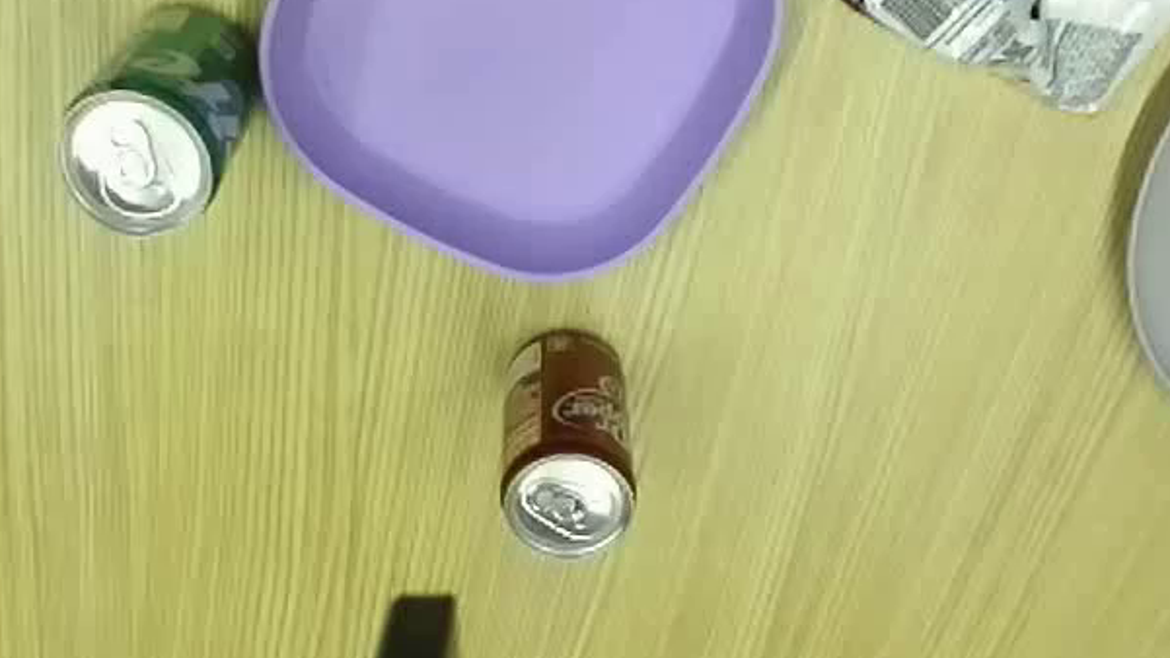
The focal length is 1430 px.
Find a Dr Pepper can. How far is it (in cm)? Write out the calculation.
Location: (569, 423)
Endpoints: (505, 442), (629, 442)
Size in pixels = 629 - 505 = 124 px
Actual size ≈ 5.3 cm
Depth = focal length · actual size / size in pixels = 1430 · 5.3 / 124 = 61.1 cm
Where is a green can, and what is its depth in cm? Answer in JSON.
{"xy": [174, 113], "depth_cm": 49.6}
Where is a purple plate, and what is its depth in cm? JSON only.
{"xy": [524, 24], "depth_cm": 57.5}
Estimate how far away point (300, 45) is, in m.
0.57
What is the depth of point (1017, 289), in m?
0.64
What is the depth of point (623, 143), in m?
0.60
